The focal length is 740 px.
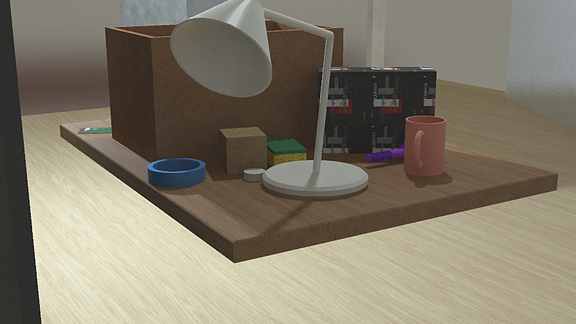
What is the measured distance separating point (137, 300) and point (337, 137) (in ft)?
4.77

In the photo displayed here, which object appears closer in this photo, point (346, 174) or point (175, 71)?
point (346, 174)

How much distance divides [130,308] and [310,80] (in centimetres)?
141.2

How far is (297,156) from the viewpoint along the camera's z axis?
1257mm

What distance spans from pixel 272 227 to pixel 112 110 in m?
0.61

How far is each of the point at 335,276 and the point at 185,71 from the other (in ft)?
6.44

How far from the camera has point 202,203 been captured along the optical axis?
3.529 ft

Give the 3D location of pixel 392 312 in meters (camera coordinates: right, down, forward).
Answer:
(0.348, 0.502, 2.464)

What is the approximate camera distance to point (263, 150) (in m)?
1.23

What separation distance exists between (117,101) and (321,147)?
0.47 meters

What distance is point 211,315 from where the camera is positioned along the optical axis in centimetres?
244.7

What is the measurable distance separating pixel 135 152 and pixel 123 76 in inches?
5.59

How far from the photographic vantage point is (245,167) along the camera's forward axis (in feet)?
4.02

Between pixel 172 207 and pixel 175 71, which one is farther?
pixel 175 71

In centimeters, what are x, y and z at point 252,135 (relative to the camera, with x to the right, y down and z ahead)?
(-5.8, -4.4, 122.1)

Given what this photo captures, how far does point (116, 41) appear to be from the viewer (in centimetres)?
137.8

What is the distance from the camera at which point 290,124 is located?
1386mm

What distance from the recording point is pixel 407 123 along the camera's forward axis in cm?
121.0

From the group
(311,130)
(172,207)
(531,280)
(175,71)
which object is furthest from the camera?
(531,280)

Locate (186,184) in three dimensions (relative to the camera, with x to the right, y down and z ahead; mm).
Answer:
(-158, 35, 1156)

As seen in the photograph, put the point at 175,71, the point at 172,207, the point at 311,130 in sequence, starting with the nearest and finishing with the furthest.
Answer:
1. the point at 172,207
2. the point at 175,71
3. the point at 311,130

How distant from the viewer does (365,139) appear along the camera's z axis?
53.17 inches
